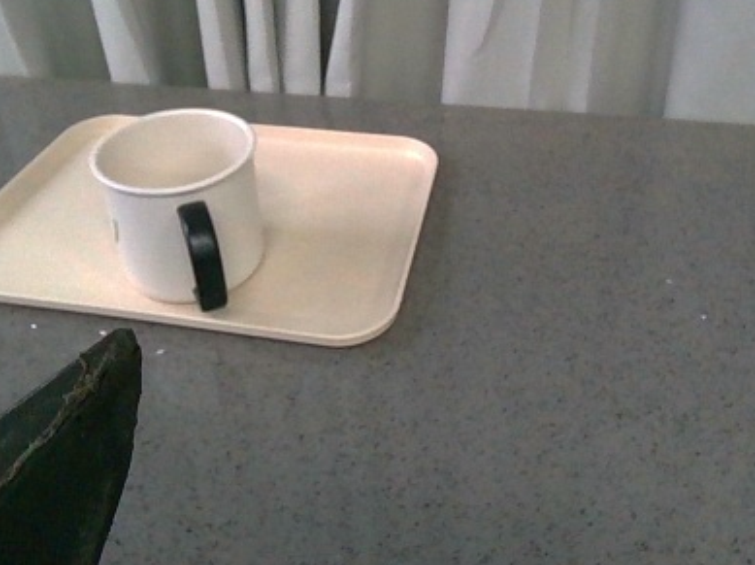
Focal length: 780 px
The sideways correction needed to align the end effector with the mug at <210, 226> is 4.3 inches to the left.
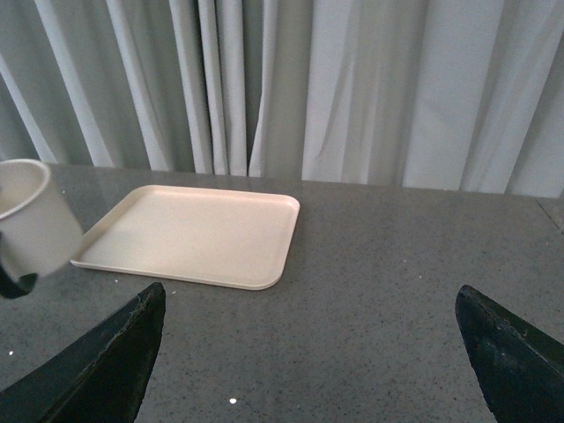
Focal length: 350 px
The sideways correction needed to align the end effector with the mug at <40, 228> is 10.0 inches to the left.
